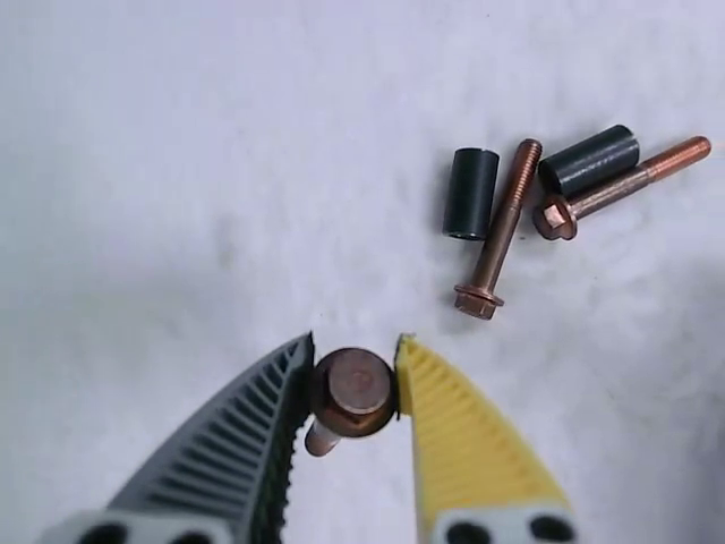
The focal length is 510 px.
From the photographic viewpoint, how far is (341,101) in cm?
21.6

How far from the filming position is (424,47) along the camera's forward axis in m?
0.214

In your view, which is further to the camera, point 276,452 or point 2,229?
point 2,229

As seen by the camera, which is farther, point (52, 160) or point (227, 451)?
point (52, 160)

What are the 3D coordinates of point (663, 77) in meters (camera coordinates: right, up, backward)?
(0.123, 0.080, -0.210)

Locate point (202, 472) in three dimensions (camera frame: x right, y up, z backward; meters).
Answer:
(-0.027, -0.033, -0.085)

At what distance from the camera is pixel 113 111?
22.0 cm

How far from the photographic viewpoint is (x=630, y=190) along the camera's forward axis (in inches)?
7.93

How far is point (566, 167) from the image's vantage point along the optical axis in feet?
0.644

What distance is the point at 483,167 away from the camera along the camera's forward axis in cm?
19.8

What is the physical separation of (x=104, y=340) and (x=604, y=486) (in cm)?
21.7

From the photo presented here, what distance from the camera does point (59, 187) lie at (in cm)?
22.1

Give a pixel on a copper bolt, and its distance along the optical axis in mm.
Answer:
(349,394), 112 mm

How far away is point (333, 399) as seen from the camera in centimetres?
11.2

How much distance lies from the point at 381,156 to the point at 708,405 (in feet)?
0.552

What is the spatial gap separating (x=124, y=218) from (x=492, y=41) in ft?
0.565

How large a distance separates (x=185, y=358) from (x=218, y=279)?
36mm
